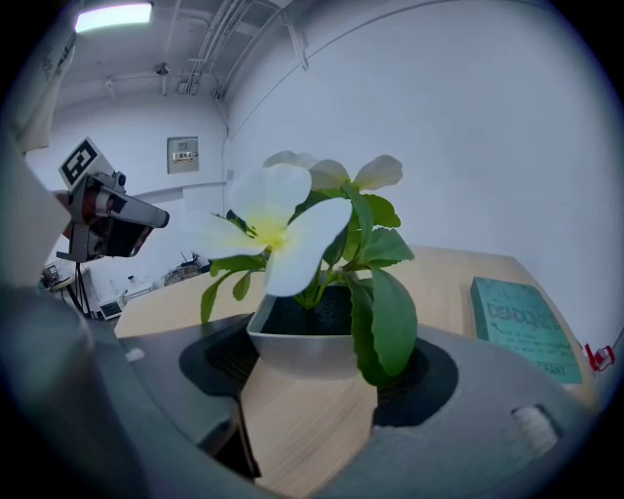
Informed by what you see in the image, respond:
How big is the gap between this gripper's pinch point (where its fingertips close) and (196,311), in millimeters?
328

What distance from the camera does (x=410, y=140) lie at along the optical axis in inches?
18.82

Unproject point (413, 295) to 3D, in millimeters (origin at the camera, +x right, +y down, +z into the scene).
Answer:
(213, 101, 262)

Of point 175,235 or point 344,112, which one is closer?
point 344,112

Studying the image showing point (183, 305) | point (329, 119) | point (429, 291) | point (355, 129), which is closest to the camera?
point (429, 291)

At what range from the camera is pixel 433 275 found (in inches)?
12.51

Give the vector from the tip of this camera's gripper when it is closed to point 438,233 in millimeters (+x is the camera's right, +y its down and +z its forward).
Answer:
(541, -110, 400)

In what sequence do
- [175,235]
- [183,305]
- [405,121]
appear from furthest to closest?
[175,235] → [405,121] → [183,305]

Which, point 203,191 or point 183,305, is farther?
point 203,191

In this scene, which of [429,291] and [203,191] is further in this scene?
[203,191]

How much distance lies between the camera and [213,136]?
1.64 meters

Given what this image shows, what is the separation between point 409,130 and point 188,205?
2.43 m

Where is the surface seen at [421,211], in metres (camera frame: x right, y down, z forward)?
(0.474, -0.151, 0.539)

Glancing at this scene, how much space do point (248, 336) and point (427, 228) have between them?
2.363 feet

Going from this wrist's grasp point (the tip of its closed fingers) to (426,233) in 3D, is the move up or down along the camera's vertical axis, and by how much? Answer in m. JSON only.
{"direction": "up", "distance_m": 0.112}

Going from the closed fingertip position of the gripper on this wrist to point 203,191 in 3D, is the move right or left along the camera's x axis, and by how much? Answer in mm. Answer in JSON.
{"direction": "left", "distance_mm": 1526}

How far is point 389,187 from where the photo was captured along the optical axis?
61.1 centimetres

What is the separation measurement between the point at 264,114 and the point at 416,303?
5.674 feet

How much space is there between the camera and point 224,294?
34.7 centimetres

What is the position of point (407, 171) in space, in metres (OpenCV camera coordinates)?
(0.416, -0.330, 0.534)

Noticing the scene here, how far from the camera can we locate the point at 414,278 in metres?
0.32

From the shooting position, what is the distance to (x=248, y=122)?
1.31 meters

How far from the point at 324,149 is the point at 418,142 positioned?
0.53 meters

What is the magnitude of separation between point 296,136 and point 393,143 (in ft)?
2.24

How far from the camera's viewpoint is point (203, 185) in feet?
5.72

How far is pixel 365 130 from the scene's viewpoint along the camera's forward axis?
0.60 m

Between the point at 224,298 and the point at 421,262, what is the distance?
0.57 metres
